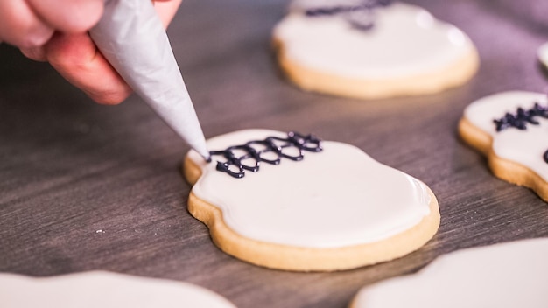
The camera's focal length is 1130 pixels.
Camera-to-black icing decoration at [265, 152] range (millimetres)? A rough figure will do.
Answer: approximately 378 mm
